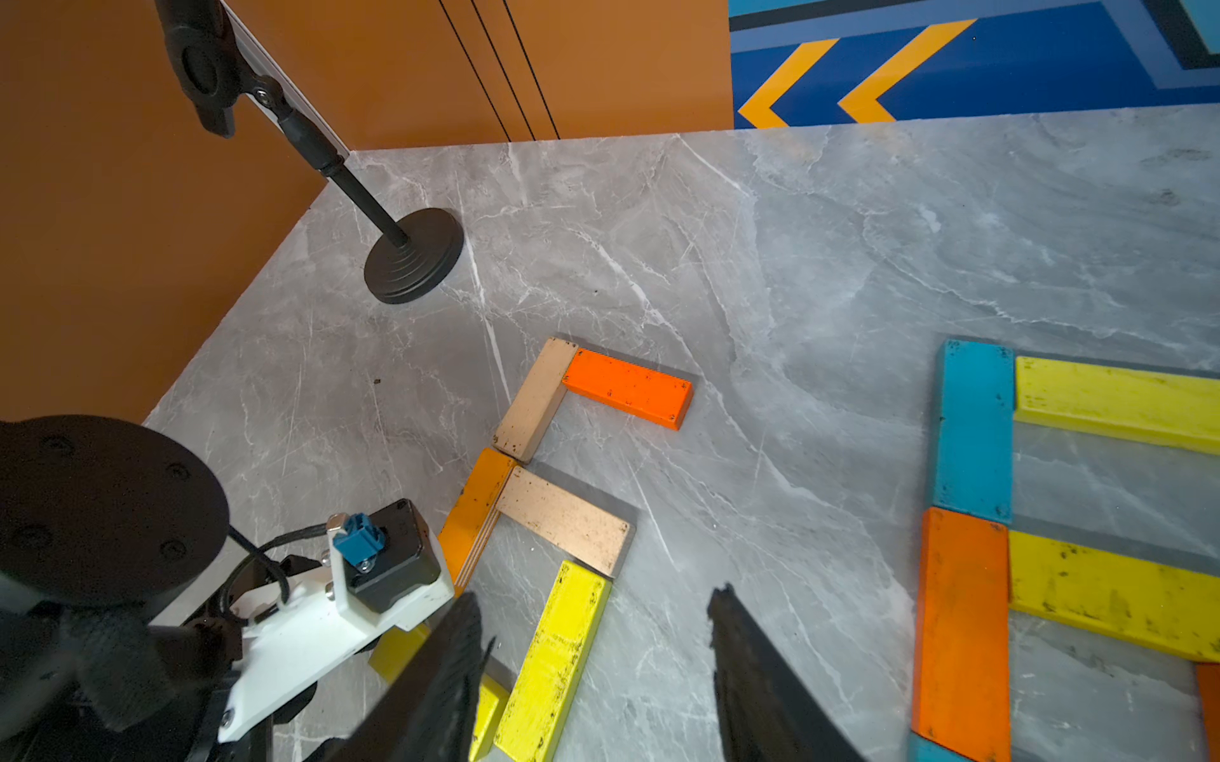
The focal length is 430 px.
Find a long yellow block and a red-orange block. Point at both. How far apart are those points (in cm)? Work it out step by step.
Long yellow block: pixel (560, 660), depth ~ 22.7 cm
Red-orange block: pixel (627, 389), depth ~ 29.0 cm
Difference in the image plane ~ 13.8 cm
Depth difference = 29.0 - 22.7 = 6.3 cm
Distance = sqrt(difference in the image plane**2 + depth difference**2) = sqrt(13.8**2 + 6.3**2) = 15.2 cm
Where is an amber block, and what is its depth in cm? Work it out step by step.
Pixel: (472, 515)
Opposite edges: (451, 510), (492, 529)
Apparent size = sqrt((492 - 451)**2 + (529 - 510)**2) = 45 px
True size ~ 3.1 cm
Distance = focal length * true size / apparent size = 430 * 3.1 / 45 = 29.6 cm
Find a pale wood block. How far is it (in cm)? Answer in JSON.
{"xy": [535, 399], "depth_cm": 31.0}
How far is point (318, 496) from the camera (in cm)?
35.4
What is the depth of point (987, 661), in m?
0.176
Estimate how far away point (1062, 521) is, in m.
0.199
